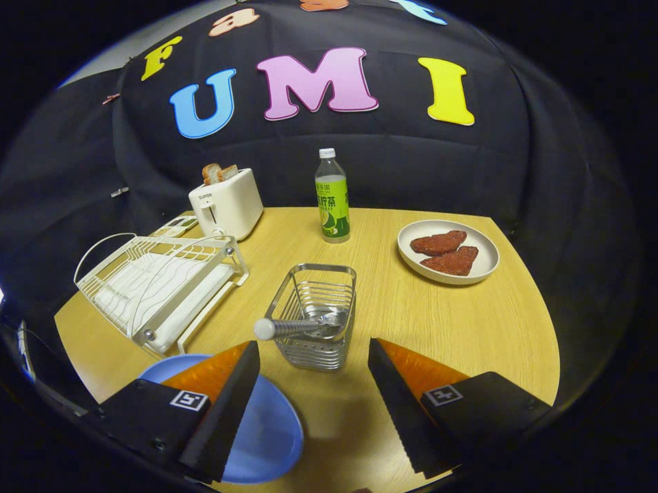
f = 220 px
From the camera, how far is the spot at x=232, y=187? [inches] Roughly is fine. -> 18 in
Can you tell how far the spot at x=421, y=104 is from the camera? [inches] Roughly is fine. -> 19 in
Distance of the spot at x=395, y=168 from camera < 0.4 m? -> no
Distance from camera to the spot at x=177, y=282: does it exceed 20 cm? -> yes
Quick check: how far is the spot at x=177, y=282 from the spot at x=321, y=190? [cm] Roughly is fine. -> 35 cm
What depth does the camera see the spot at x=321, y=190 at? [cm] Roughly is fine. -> 41 cm
